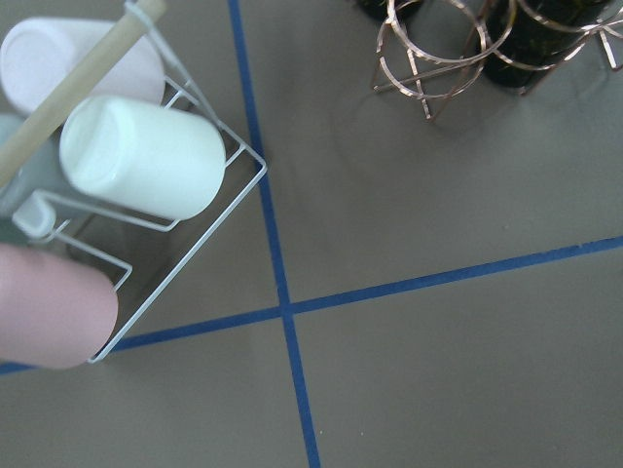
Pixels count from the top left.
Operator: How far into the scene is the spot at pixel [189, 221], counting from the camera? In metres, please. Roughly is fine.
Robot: Roughly 0.41 metres.
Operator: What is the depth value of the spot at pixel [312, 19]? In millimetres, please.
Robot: Roughly 426 millimetres.
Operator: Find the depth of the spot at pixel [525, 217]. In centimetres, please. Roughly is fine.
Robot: Roughly 40 centimetres.
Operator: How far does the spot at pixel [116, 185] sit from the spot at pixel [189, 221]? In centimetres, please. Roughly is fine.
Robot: Roughly 14 centimetres.
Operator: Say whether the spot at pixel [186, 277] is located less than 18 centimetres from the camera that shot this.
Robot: No.
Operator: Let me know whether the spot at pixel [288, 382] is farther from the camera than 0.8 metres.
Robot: No.
